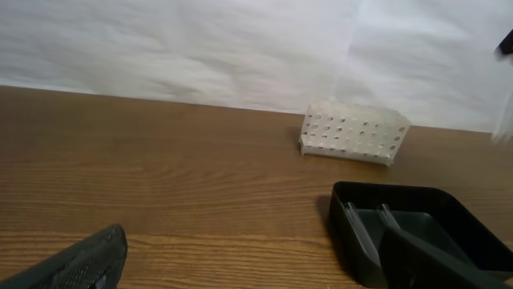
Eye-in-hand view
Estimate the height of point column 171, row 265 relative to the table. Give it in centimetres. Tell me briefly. Relative to the table, the height of point column 171, row 265 is 0 cm.
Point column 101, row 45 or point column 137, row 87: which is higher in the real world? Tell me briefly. Of point column 101, row 45 and point column 137, row 87, point column 101, row 45 is higher.
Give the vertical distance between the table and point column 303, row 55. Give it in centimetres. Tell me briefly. Measured up from the table, point column 303, row 55 is at 14 cm.
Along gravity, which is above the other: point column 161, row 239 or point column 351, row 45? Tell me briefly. The one that's higher is point column 351, row 45.
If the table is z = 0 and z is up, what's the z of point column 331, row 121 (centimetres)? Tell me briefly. Measured up from the table, point column 331, row 121 is at 7 cm.
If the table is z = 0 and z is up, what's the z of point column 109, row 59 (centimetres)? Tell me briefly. Relative to the table, the height of point column 109, row 59 is 8 cm.
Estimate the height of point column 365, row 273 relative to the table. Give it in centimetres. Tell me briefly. Relative to the table, the height of point column 365, row 273 is 2 cm.
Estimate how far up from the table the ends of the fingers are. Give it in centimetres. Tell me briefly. The fingertips are 17 cm off the table.
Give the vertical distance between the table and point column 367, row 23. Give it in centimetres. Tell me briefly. Measured up from the table, point column 367, row 23 is at 23 cm.
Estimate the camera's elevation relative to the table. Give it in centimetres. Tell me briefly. The lens's height over the table is 25 cm.
